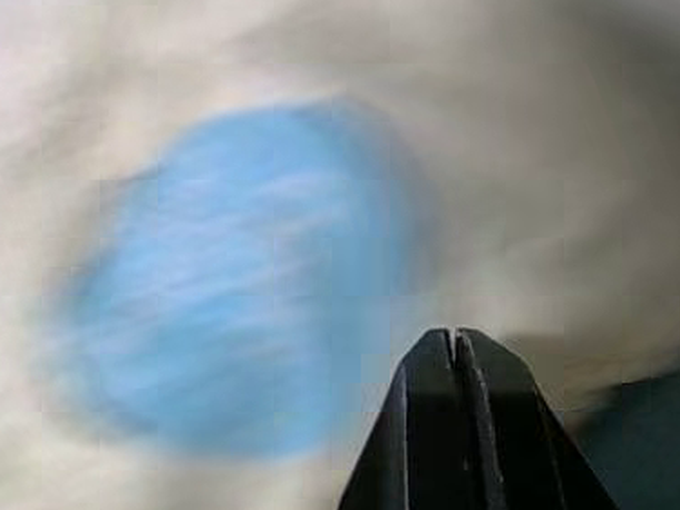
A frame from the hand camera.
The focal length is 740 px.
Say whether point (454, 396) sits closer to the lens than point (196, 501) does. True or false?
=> true
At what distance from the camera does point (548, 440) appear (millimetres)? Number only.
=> 79
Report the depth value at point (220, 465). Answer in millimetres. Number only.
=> 127
